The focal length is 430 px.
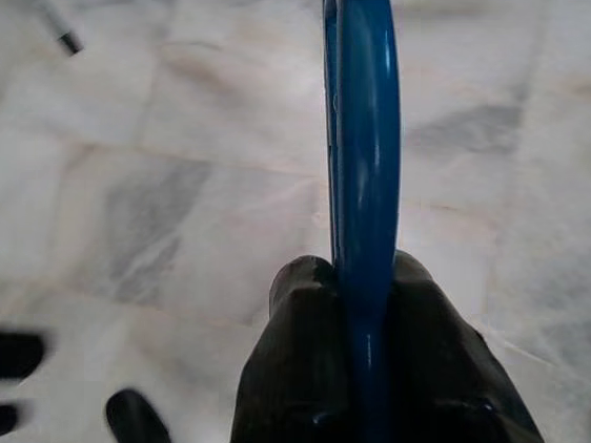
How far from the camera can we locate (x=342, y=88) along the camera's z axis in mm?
68

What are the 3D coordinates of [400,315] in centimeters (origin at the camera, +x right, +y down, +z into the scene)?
(1.6, 1.5, 6.7)

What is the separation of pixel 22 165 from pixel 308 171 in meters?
0.543

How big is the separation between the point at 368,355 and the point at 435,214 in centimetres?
60.6

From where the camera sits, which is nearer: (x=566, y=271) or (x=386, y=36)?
(x=386, y=36)

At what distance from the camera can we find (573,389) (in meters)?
0.591

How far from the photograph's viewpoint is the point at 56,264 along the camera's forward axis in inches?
27.55

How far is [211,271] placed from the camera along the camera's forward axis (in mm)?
658

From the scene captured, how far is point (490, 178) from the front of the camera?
63.8cm

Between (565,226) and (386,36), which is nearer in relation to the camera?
(386,36)

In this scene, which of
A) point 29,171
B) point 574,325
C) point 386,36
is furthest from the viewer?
point 29,171

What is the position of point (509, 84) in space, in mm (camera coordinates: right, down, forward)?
(329, -211, 657)

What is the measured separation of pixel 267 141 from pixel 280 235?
0.505 ft

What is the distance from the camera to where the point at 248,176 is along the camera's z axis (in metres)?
0.675

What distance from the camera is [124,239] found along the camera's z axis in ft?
2.249

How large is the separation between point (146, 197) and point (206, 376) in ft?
0.985

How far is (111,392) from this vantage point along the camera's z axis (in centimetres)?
64.5

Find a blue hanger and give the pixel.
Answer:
(362, 135)
